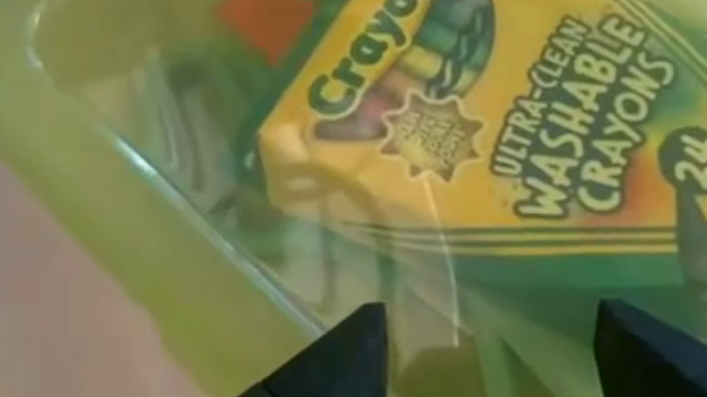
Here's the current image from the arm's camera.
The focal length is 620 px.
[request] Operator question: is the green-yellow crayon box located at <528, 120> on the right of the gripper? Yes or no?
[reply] Yes
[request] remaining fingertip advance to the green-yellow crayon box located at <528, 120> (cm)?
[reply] 7.4 centimeters ahead.
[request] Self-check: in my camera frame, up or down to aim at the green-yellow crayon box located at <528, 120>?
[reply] Up in the wrist-cam view.
